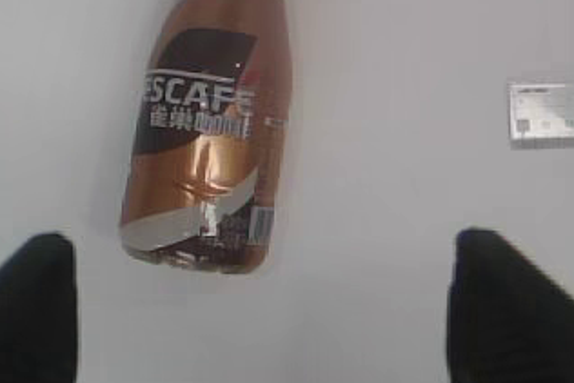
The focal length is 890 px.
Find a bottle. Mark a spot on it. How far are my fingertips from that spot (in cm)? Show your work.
Where the fingertips would meet: at (262, 296), depth ~ 12.0 cm
Bottle: at (215, 108), depth ~ 31.7 cm
Ahead = object depth - fingertip depth = 31.7 - 12.0 = 19.7 cm
Right of the fingertips ~ -1.3 cm
Down from the fingertips ~ -1.5 cm
Straight-line distance = sqrt(ahead**2 + right**2 + down**2) = sqrt(19.7**2 + (-1.3)**2 + (-1.5)**2) = 19.8 cm
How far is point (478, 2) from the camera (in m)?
0.387
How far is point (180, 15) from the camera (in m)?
0.334
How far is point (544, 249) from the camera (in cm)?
38.1
